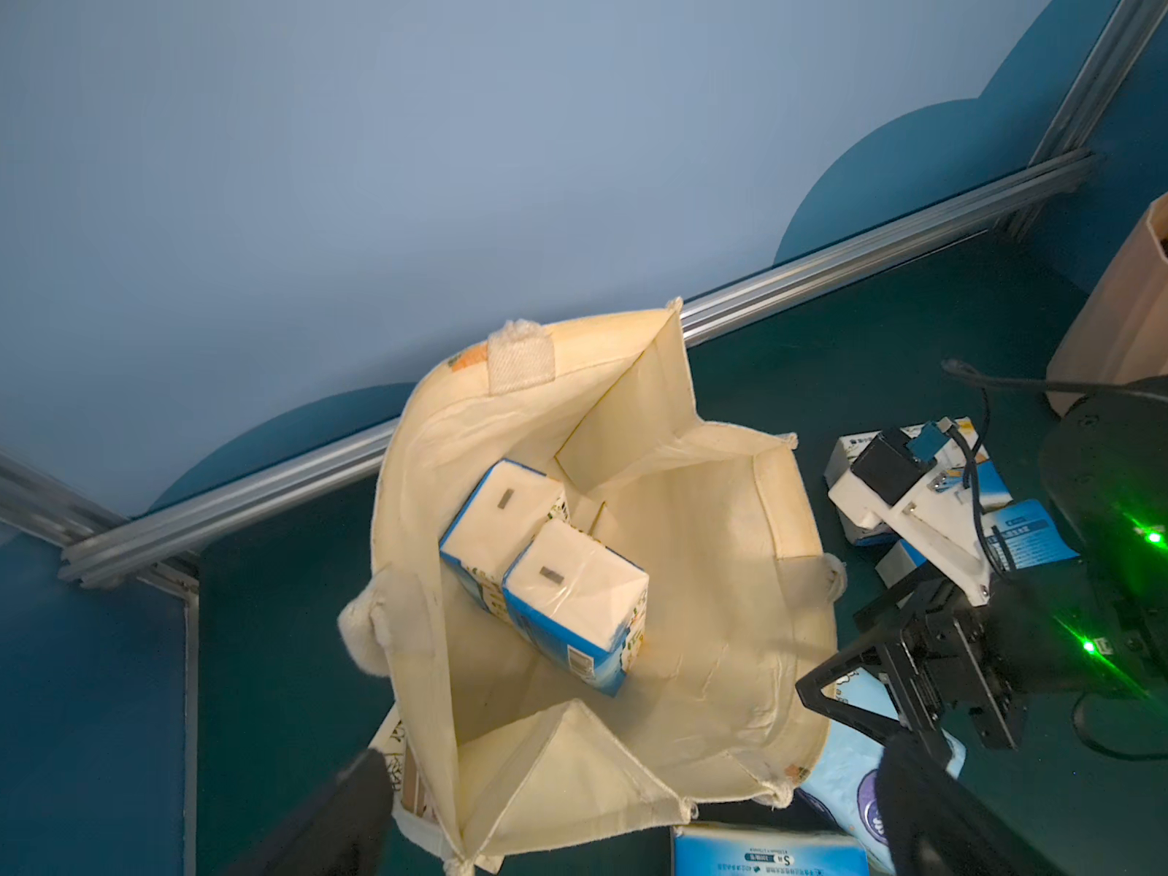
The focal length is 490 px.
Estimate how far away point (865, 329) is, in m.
0.627
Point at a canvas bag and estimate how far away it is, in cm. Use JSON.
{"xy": [694, 606], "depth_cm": 41.6}
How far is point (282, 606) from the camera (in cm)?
48.9
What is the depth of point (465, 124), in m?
0.366
